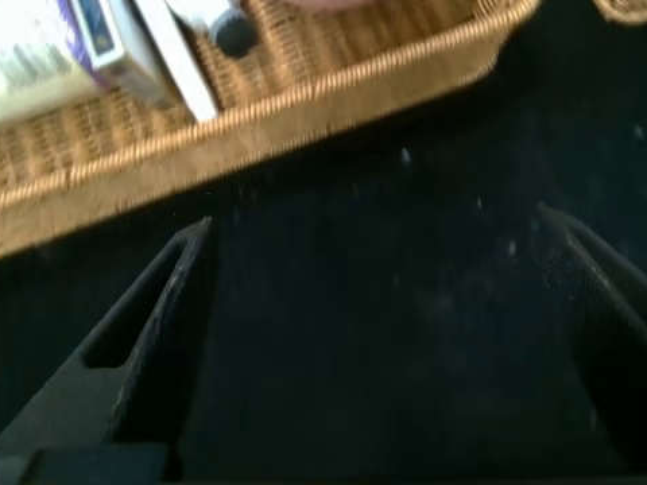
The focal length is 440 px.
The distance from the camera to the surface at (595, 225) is 10.8 in.
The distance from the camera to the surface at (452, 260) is 10.8 in.
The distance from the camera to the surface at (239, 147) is 10.2 in.
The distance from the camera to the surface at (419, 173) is 11.2 in.
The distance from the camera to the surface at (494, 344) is 10.5 in.
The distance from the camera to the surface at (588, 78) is 11.3 in.
